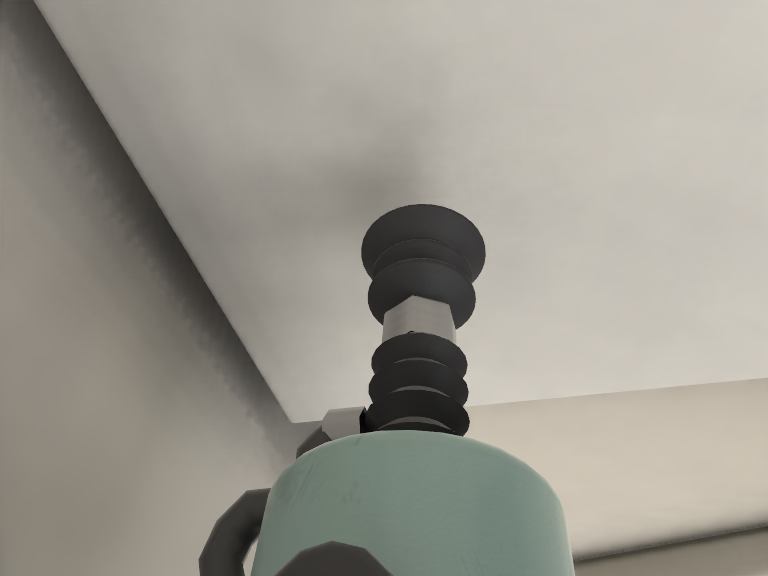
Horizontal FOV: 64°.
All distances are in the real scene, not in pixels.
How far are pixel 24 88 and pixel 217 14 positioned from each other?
0.153 ft

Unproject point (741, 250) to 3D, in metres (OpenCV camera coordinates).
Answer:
(0.089, -0.009, 0.154)

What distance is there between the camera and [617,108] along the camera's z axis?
130 mm

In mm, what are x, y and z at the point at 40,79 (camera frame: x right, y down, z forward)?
(-76, -46, 137)

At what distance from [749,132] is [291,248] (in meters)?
0.109

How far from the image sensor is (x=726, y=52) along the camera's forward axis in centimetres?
12.1

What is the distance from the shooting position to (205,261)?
0.168 m

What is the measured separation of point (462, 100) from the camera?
5.18 inches

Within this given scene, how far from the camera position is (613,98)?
129 millimetres

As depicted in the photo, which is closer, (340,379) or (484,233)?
(484,233)

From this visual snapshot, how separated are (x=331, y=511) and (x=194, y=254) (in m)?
0.115

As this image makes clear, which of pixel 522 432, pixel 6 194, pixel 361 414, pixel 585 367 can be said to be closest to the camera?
pixel 361 414

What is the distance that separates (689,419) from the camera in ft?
0.705

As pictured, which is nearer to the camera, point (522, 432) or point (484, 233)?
point (484, 233)

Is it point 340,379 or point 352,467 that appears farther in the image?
point 340,379

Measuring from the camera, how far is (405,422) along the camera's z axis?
0.086 m

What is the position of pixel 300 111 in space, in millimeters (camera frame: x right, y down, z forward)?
(-18, -39, 136)

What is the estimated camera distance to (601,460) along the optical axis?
236mm

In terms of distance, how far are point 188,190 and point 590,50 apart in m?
0.097

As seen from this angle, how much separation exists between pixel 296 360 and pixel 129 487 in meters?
0.063

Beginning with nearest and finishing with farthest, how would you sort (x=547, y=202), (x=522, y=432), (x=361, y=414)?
(x=361, y=414) < (x=547, y=202) < (x=522, y=432)

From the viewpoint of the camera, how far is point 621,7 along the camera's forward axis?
0.383 ft
